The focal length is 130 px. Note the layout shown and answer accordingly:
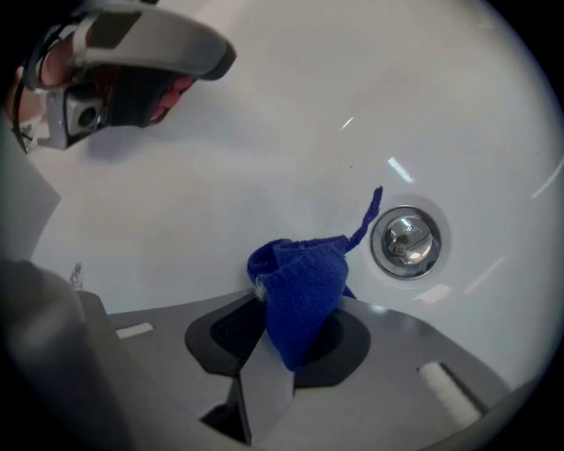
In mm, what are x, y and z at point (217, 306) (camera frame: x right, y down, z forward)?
(-38, 49, 65)

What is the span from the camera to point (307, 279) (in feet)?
0.215

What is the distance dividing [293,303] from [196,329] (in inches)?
1.99

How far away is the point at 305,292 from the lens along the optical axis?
0.065 meters

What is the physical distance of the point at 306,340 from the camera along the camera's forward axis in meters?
0.064

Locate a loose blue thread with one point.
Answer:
[367, 217]

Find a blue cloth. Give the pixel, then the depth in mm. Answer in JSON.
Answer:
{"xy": [301, 290], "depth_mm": 65}

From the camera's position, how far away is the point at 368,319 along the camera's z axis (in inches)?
2.00

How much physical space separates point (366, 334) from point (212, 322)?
0.232ft

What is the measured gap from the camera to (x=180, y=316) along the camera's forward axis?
49mm

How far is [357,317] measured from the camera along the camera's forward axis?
54 mm

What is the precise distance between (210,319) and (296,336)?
5.1cm

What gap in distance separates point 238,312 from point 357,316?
0.214 feet

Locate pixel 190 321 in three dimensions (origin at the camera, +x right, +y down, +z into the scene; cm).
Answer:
(-4.4, 4.9, 4.8)

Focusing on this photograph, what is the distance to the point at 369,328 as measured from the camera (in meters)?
0.044

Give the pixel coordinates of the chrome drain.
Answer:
(404, 243)

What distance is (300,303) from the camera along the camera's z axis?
2.53 inches
